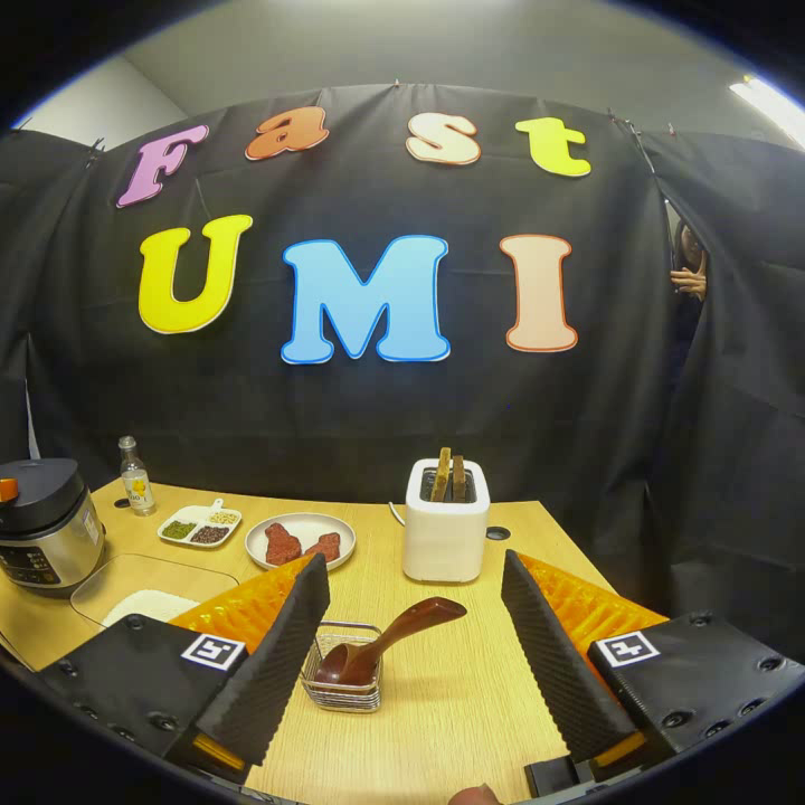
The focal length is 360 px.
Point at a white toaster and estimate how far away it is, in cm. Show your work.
Pixel: (447, 537)
Endpoints: (405, 512), (486, 519)
Span in pixels = √((486 − 405)² + (519 − 512)²) = 81 px
True span ≈ 10.6 cm
Distance = focal length × true span ÷ span in pixels = 360 × 10.6 ÷ 81 = 47.1 cm
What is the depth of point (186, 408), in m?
0.774
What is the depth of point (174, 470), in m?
0.805
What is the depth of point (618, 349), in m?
0.750
